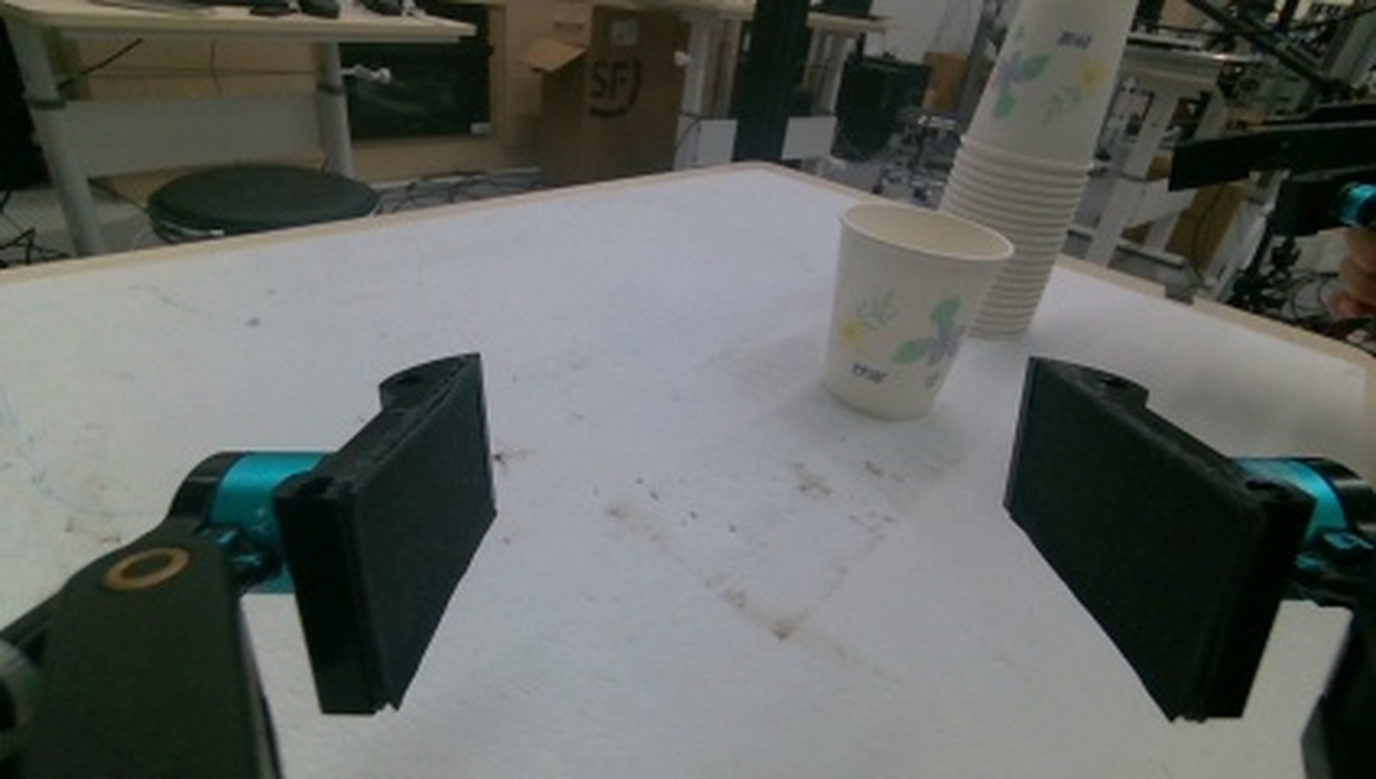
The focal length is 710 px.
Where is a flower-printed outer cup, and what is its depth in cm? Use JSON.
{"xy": [920, 261], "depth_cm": 27.2}
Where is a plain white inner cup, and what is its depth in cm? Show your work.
Pixel: (890, 219)
Opposite edges: (842, 214), (1014, 248)
Apparent size = √((1014 − 842)² + (248 − 214)²) = 175 px
Physical size ≈ 7.4 cm
Depth = focal length × physical size / apparent size = 710 × 7.4 / 175 = 30.0 cm
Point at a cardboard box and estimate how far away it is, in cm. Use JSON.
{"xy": [605, 56], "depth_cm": 241.4}
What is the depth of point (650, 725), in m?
0.17
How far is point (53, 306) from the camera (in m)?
0.31
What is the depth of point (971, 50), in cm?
399.1
